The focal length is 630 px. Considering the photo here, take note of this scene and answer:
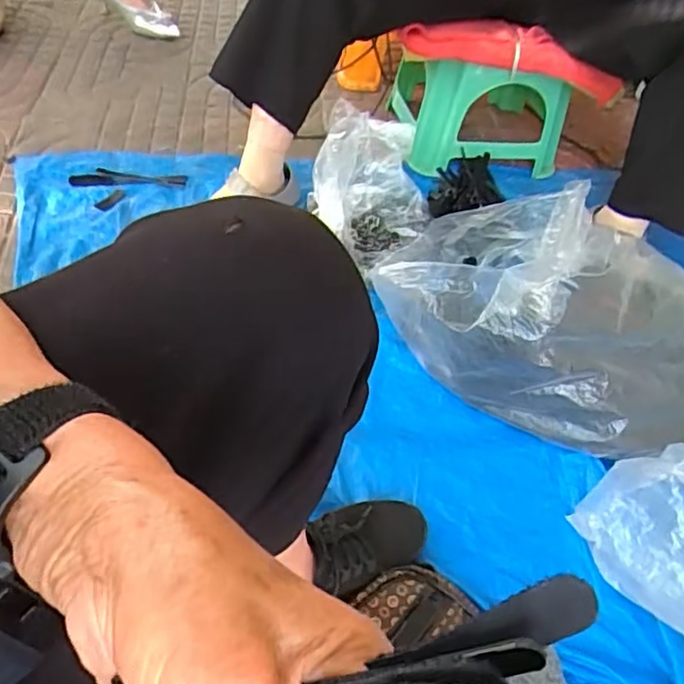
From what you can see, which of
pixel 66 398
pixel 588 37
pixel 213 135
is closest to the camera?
pixel 66 398

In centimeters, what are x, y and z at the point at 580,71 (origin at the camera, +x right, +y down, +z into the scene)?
(32.0, -36.4, 84.5)

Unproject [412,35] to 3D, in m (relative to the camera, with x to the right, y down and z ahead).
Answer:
(0.095, -0.412, 0.848)

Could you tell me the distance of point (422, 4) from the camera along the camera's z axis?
81.6 centimetres

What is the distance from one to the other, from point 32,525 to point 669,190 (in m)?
0.852

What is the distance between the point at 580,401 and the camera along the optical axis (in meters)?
0.720

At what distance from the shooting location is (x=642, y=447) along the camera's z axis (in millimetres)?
721

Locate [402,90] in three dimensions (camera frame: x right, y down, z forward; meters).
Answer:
(0.106, -0.440, 1.103)

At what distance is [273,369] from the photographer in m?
0.281

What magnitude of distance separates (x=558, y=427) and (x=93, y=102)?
933 mm

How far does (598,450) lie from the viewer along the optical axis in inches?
29.09

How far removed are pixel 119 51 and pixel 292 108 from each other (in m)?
0.498

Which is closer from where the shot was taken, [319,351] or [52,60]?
[319,351]

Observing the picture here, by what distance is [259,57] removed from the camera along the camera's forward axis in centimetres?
83.4

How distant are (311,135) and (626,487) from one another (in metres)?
0.752

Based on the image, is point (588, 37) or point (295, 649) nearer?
point (295, 649)

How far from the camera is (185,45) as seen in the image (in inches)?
47.42

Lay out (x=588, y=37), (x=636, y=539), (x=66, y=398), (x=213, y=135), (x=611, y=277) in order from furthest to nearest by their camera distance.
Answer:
(x=213, y=135) > (x=588, y=37) > (x=611, y=277) > (x=636, y=539) > (x=66, y=398)

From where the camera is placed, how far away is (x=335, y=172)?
855 millimetres

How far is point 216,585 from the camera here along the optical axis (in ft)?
0.506

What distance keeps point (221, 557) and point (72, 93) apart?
1.136 meters

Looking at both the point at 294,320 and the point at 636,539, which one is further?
the point at 636,539

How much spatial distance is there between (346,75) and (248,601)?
3.713 feet
